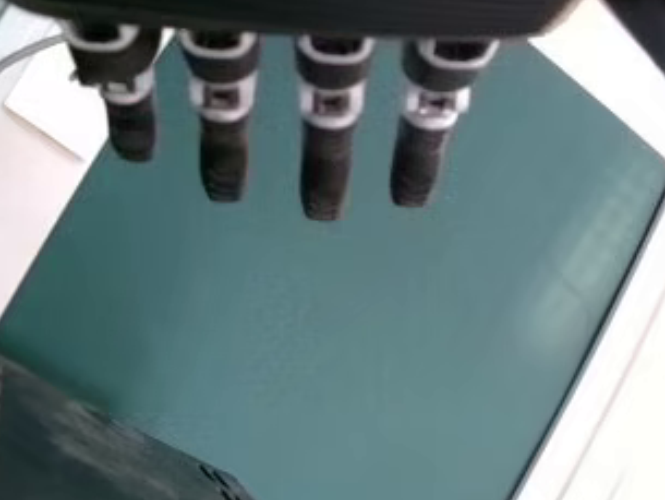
What distance separates the surface at <605, 324> from the camera?

It's 0.650m away.

Distance, the surface at <509, 439> to the surface at <99, 383>?

It's about 0.297m.

What distance is the surface at <585, 420> from the camera at?

About 0.626m from the camera.

For this image, determine the depth of the surface at <448, 271>.

Estimated at 0.587m.

Determine the distance from the surface at <642, 424> to the surface at <448, 271>.

That's roughly 0.220m.

Report the depth value at the surface at <629, 169>.

About 0.668m from the camera.

Need depth of the surface at <99, 383> from the camera.

Depth: 0.485m.

